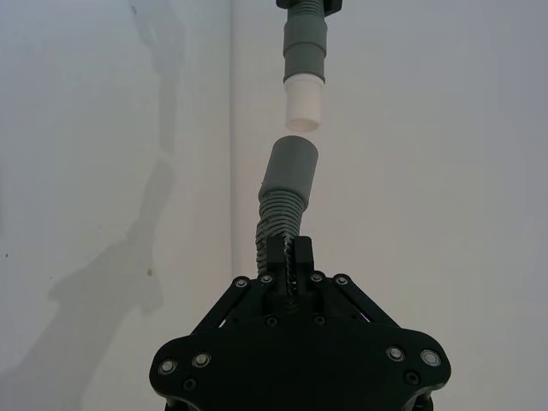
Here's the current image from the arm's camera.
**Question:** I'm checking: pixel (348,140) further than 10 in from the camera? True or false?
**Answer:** True.

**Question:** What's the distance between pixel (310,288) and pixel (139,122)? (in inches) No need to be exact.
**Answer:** About 8 in.

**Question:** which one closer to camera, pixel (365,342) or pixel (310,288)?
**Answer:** Pixel (365,342).

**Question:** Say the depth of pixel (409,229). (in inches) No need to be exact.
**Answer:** About 17 in.

